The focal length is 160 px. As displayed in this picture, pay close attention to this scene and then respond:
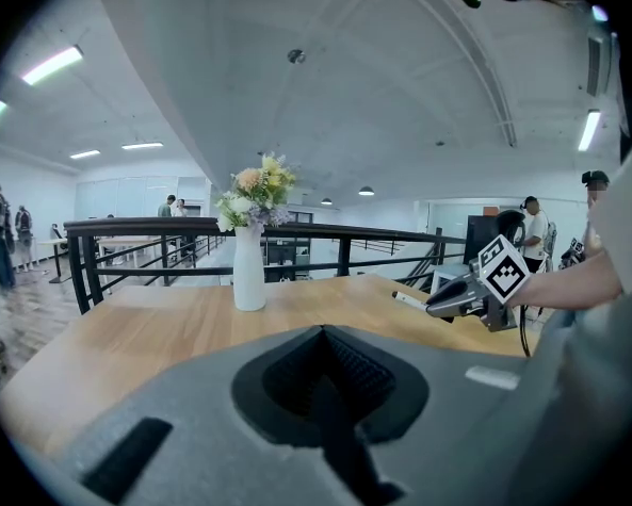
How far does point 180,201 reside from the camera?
10.982 ft

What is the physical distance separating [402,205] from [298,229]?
5495 millimetres

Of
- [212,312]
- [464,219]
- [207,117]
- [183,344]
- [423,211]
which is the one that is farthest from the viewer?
[423,211]

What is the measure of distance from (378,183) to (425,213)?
2.06m

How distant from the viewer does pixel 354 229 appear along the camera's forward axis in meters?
0.93

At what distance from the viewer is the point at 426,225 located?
16.503ft

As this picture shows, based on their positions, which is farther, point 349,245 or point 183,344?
point 349,245

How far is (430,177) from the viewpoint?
3.71m

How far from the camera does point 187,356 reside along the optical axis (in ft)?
0.75

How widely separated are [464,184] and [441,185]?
2.175 feet

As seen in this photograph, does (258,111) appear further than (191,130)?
Yes

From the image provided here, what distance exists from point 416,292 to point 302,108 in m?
3.18

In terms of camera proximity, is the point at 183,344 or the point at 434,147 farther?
the point at 434,147

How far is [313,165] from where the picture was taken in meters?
4.31

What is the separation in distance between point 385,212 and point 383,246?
4.160ft

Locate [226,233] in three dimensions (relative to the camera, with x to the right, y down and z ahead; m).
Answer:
(-0.394, -0.083, 0.655)

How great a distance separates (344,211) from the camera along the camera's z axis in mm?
6480

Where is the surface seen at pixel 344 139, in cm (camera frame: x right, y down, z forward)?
(62.0, -248.3, 302.8)

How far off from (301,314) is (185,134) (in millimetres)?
2508

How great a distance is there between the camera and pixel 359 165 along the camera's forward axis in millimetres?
4055

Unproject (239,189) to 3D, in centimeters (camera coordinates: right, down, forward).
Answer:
(-18.5, -15.4, 35.2)

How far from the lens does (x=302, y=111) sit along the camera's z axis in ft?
7.49

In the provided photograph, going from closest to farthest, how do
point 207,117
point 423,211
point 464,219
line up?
point 207,117 < point 464,219 < point 423,211
